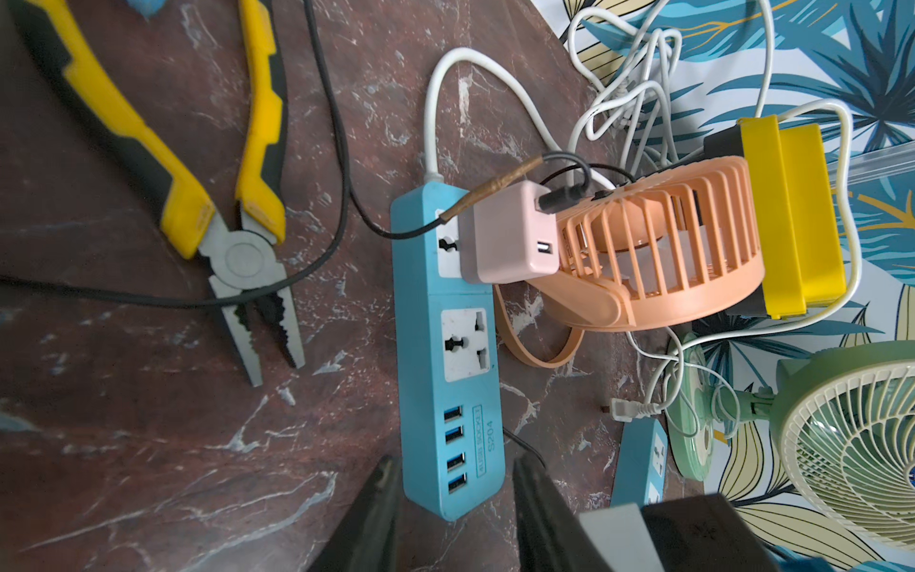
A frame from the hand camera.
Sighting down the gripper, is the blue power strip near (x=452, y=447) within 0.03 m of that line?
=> No
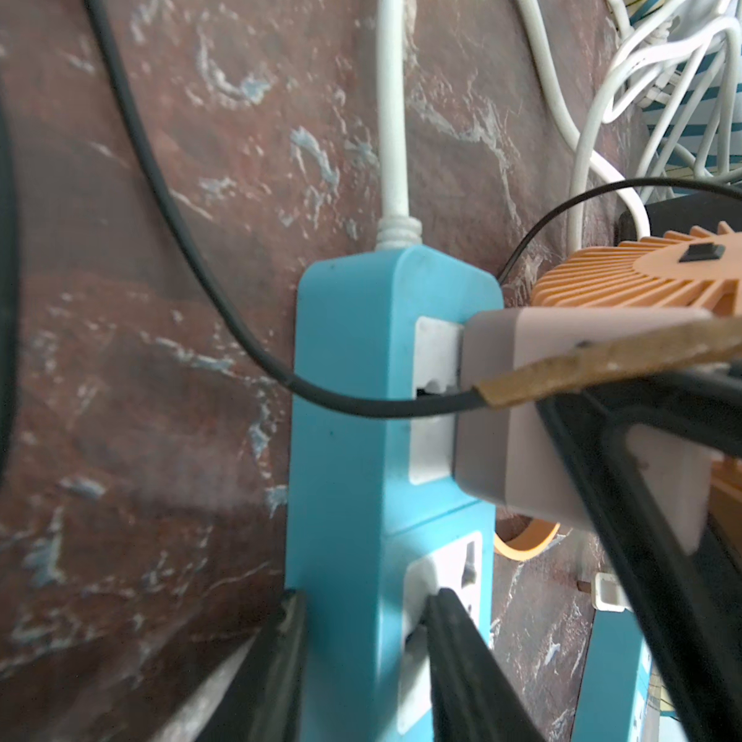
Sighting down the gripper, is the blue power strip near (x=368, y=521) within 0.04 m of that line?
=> Yes
